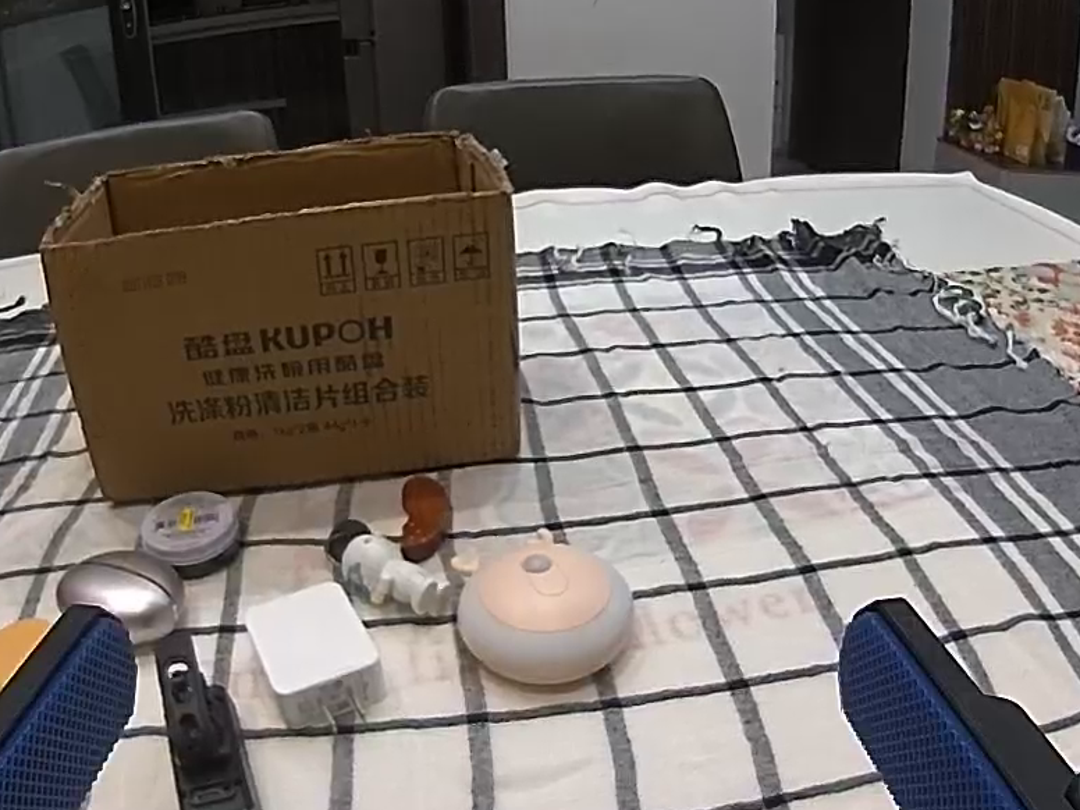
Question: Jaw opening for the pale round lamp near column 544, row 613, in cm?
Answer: That'd be about 6.9 centimetres.

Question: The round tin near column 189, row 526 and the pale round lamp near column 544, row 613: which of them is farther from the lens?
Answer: The round tin is further away.

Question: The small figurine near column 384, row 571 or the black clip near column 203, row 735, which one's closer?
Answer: Going with the black clip.

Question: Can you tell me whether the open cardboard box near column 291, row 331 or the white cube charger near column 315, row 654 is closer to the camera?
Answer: Pretty sure it's the white cube charger.

